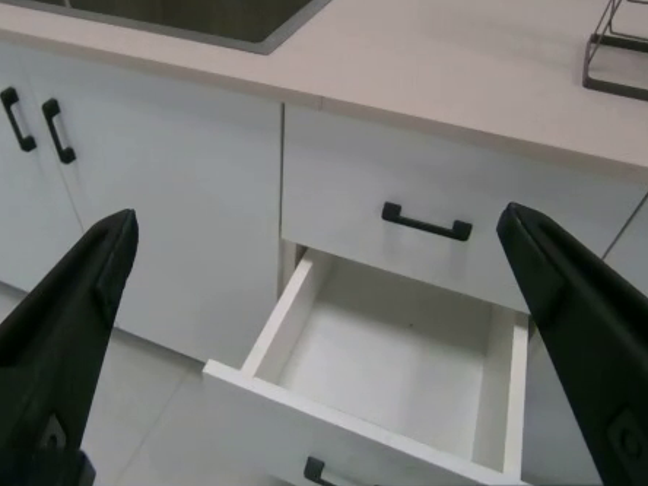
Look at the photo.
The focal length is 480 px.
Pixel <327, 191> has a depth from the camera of 58.0 cm.
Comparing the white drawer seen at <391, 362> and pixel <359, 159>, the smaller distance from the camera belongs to pixel <359, 159>.
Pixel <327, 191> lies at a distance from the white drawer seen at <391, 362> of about 30.1 cm.
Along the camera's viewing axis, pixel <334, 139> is 53.1 cm out.
